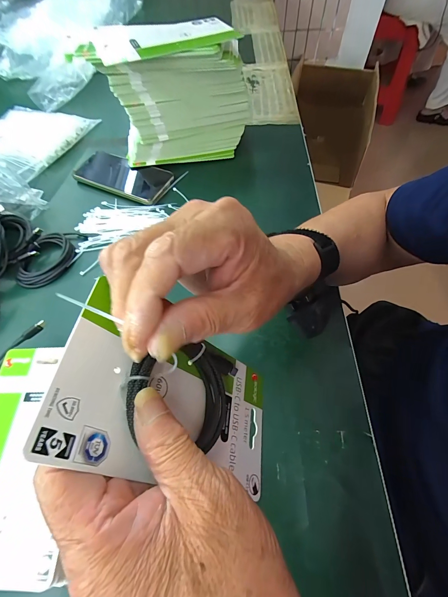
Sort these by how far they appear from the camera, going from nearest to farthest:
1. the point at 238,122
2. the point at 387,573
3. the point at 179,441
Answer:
the point at 179,441
the point at 387,573
the point at 238,122

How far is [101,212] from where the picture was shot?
43.1 cm

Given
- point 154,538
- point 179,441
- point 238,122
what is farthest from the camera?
point 238,122

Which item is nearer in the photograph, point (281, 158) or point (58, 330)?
point (58, 330)

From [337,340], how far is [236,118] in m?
0.368

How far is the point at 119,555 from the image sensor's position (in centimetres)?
10.7

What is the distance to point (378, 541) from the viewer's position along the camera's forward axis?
8.96 inches

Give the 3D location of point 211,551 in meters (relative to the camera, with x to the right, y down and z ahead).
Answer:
(-0.005, 0.104, 0.114)

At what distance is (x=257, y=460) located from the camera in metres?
0.228

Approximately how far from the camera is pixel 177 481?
5.06 inches

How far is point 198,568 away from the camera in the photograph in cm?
11.1

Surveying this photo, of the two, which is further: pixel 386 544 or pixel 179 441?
pixel 386 544

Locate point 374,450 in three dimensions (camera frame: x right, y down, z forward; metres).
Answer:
(0.142, 0.143, 0.262)

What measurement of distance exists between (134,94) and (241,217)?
35.9 centimetres

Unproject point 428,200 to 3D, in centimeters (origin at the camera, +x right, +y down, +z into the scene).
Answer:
(19.9, -9.5, 27.2)

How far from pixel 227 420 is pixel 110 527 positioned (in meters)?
0.118

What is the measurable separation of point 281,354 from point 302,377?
3.3 centimetres

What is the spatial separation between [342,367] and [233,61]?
40.0 centimetres

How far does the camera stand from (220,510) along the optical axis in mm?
123

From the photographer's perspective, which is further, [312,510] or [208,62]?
[208,62]

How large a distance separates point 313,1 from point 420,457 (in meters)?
1.494

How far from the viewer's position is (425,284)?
1.554 ft

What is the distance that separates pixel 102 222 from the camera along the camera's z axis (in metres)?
0.419
